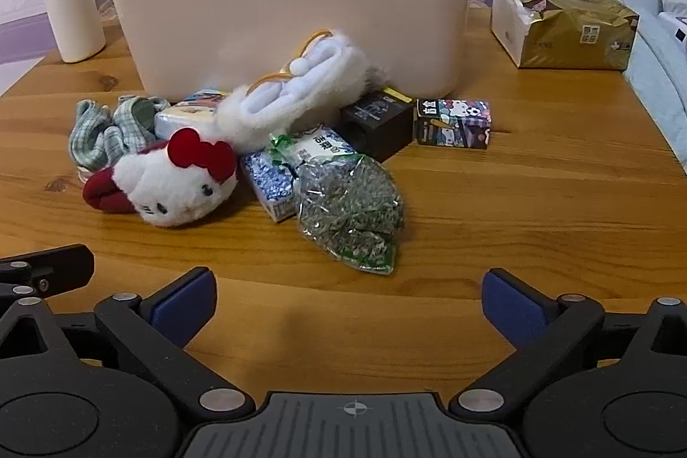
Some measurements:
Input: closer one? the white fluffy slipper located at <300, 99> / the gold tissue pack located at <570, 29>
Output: The white fluffy slipper.
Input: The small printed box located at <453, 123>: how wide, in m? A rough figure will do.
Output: 0.03 m.
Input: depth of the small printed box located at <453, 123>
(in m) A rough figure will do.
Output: 0.29 m.
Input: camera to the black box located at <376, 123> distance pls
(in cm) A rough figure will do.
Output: 27 cm.
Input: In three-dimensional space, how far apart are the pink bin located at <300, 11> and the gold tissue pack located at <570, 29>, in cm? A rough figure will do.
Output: 25 cm.
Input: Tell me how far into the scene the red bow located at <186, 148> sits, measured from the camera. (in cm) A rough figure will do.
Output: 22 cm.
